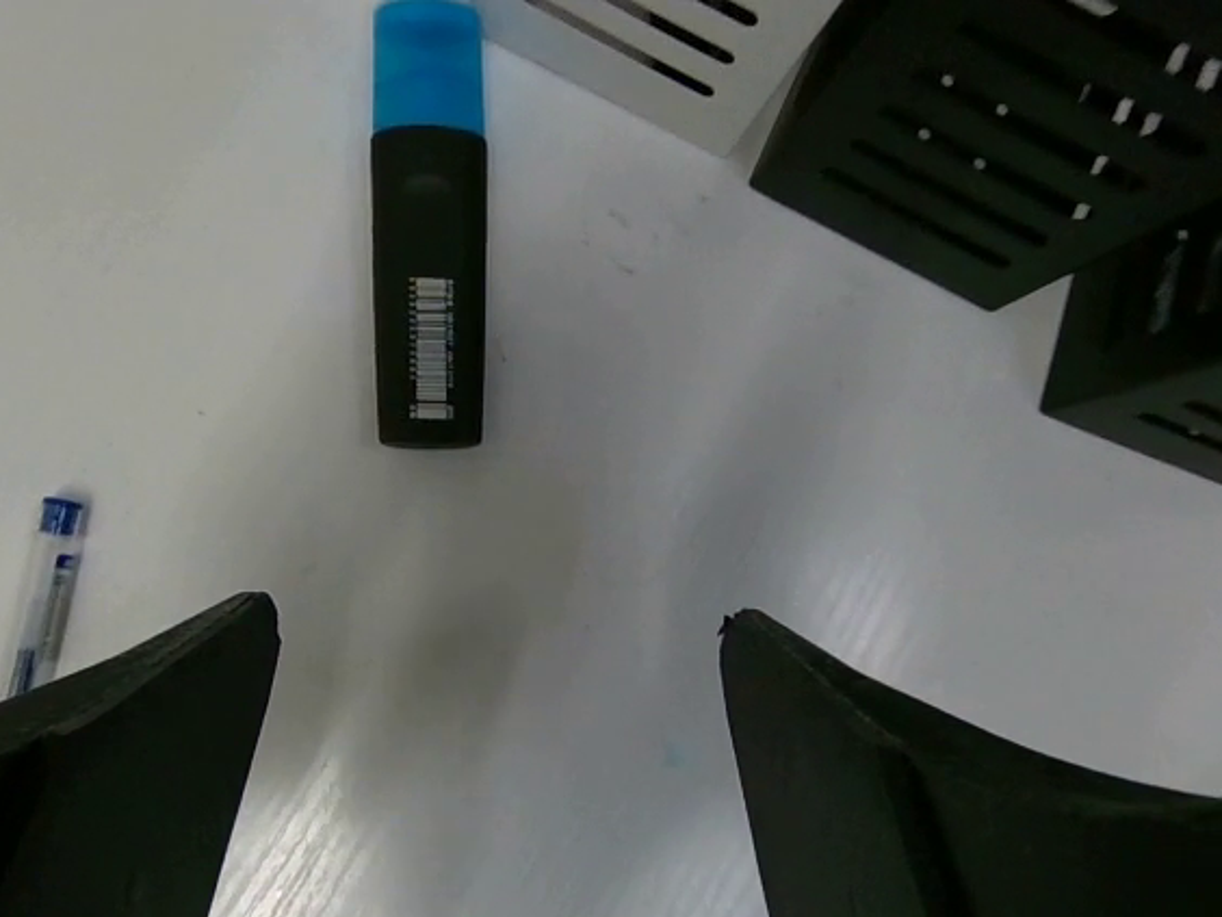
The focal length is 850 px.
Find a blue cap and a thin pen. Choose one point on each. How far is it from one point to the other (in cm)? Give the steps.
Blue cap: at (430, 70), depth ≈ 19.6 cm
Thin pen: at (48, 590), depth ≈ 19.2 cm
Gap across the image ≈ 14.8 cm
Depth gap = 19.6 − 19.2 = 0.4 cm
Straight-line distance = √(gap across the image² + depth gap²) = √(14.8² + 0.4²) = 14.8 cm
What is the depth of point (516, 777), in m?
0.201
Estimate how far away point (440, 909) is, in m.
0.197
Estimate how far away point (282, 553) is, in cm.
19.9
